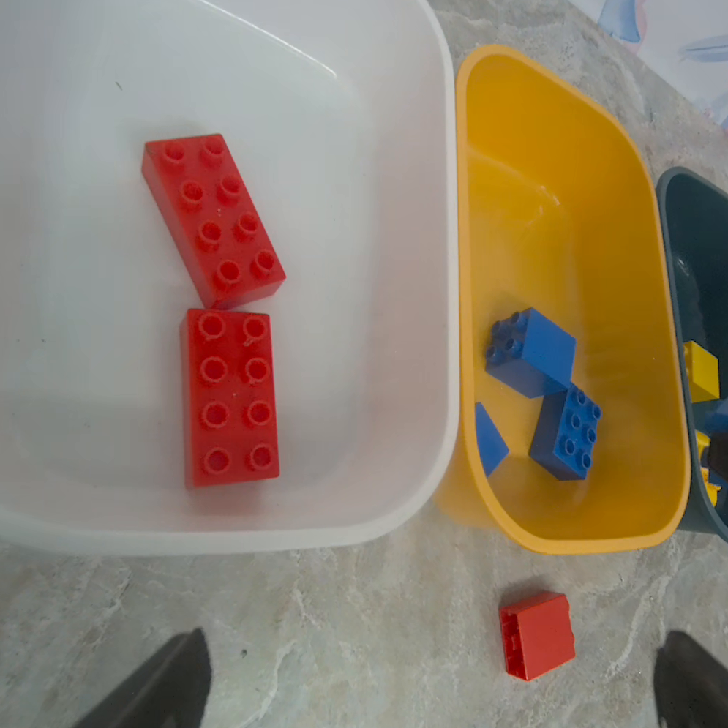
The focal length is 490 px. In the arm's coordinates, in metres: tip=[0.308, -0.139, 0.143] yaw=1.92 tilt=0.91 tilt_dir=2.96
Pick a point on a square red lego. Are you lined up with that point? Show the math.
Square red lego: pixel (538, 633)
Spot straight below the gripper: (247, 595)
Offset right in the image ~ 0.148 m
Offset up in the image ~ -0.026 m
Image right, in the arm's axes = (cos(yaw), sin(yaw)) = (cos(1.92), sin(1.92)) = (-0.342, 0.940)
Image up, in the arm's axes = (-sin(yaw), cos(yaw)) = (-0.940, -0.342)
Move = offset right * image right + offset up * image up = 0.148 * (-0.342, 0.940) + (-0.026) * (-0.940, -0.342) = (-0.026, 0.148) m
Target = tip + move = (0.308, -0.139) + (-0.026, 0.148) = (0.282, 0.009) m
Distance to move = sqrt((-0.026)**2 + 0.148**2) = 0.150 m
Lined up (within 0.02 m)? 0.150 >= 0.02, so no
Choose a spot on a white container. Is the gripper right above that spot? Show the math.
White container: pixel (166, 534)
Spot straight below the gripper: (247, 595)
Offset right in the image ~ -0.040 m
Offset up in the image ~ 0.023 m
Image right, in the arm's axes = (cos(yaw), sin(yaw)) = (cos(1.92), sin(1.92)) = (-0.342, 0.940)
Image up, in the arm's axes = (-sin(yaw), cos(yaw)) = (-0.940, -0.342)
Move = offset right * image right + offset up * image up = -0.040 * (-0.342, 0.940) + 0.023 * (-0.940, -0.342) = (-0.008, -0.045) m
Target = tip + move = (0.308, -0.139) + (-0.008, -0.045) = (0.300, -0.184) m
Distance to move = sqrt((-0.008)**2 + (-0.045)**2) = 0.046 m
Lined up (within 0.02 m)? 0.046 >= 0.02, so no
